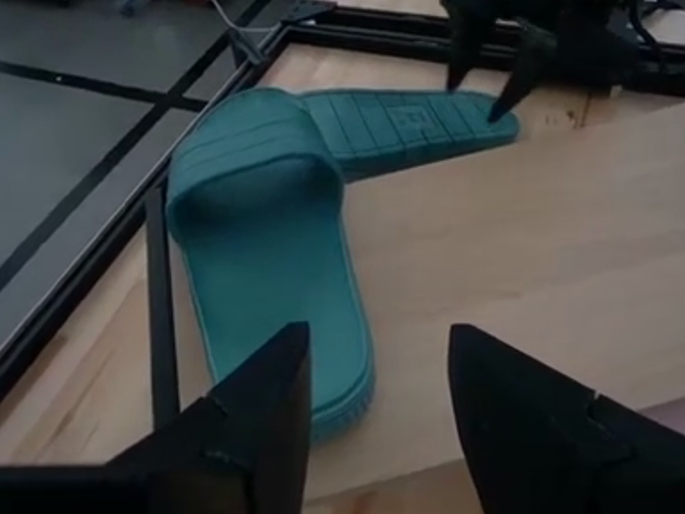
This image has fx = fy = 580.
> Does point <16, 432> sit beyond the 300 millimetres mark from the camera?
yes
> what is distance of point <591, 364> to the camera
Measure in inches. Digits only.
11.8
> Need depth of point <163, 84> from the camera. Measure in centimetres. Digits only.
240.6
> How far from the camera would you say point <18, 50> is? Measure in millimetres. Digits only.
2690
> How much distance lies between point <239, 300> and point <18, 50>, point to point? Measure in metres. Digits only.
2.991
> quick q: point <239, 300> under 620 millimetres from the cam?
yes
